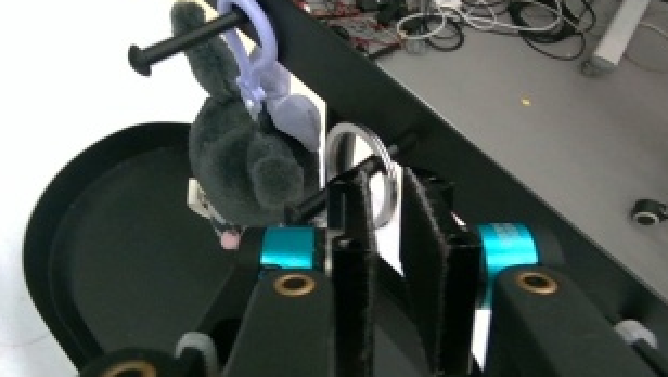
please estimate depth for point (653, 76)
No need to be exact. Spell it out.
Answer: one hundred thirty-eight centimetres
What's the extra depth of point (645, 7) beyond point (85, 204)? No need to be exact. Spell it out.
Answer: one hundred eleven centimetres
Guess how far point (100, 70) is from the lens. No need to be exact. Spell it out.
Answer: thirty-seven centimetres
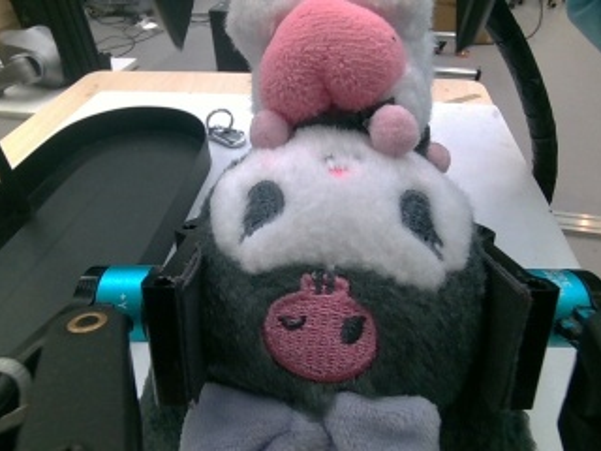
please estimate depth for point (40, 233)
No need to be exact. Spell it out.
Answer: thirty-three centimetres
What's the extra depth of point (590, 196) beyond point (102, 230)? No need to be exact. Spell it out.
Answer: ninety-one centimetres
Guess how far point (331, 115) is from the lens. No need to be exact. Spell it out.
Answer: seven centimetres
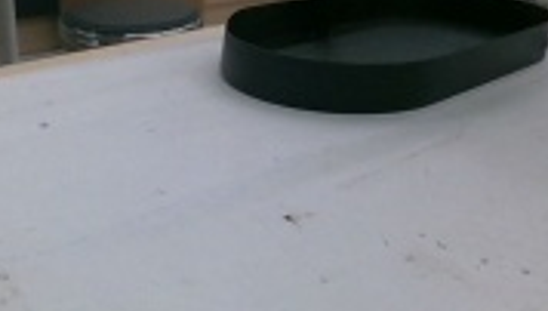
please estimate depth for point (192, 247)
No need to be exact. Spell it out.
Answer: twenty-five centimetres
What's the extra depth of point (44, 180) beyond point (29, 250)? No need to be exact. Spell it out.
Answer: five centimetres
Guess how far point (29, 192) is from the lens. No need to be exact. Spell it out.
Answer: twenty-eight centimetres
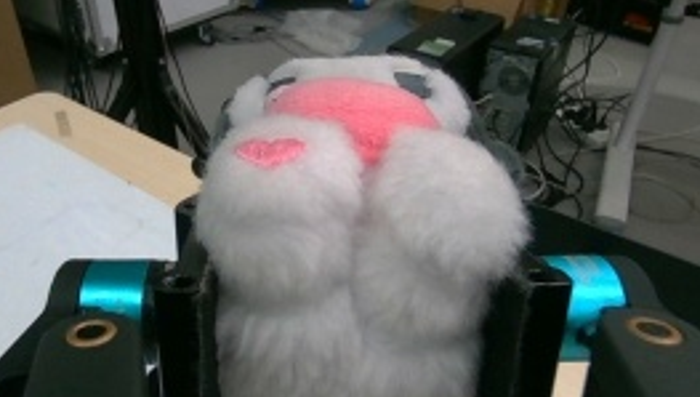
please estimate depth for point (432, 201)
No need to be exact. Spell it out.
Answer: eight centimetres
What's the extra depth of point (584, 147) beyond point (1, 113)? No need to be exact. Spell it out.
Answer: one hundred twenty-two centimetres
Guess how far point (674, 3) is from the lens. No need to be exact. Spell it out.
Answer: one hundred forty-nine centimetres
